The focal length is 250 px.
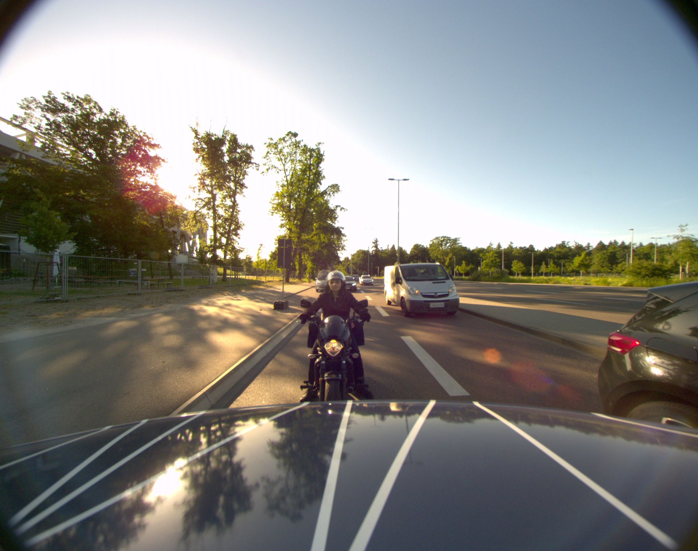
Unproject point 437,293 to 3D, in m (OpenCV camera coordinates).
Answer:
(2.96, 0.50, 8.33)

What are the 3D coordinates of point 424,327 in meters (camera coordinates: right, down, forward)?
(2.32, 1.52, 7.62)

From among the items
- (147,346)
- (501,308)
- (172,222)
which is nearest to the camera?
(147,346)

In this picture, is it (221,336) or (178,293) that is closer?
(221,336)

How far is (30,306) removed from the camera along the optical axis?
32.5 ft

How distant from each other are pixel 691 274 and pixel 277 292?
32942 mm

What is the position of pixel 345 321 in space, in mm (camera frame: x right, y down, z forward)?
(-63, 565, 3197)

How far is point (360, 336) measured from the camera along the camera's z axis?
2.76 m

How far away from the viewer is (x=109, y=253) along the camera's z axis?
25.4 meters

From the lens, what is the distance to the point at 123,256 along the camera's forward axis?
25573 mm

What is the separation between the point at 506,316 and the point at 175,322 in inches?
422

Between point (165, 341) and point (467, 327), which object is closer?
point (165, 341)

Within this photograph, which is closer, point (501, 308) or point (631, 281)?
point (501, 308)

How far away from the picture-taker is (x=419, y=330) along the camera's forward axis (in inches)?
284

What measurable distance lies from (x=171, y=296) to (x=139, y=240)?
18.2 meters

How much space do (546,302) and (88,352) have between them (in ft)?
57.5

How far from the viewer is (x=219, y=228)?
3303 cm

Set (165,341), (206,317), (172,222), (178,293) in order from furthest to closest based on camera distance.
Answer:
(172,222) > (178,293) > (206,317) > (165,341)

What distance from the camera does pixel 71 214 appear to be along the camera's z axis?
71.2 ft

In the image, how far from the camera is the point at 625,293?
56.5 feet

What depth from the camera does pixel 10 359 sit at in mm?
4349

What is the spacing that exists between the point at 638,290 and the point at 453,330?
20.8m

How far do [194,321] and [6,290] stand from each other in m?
17.8
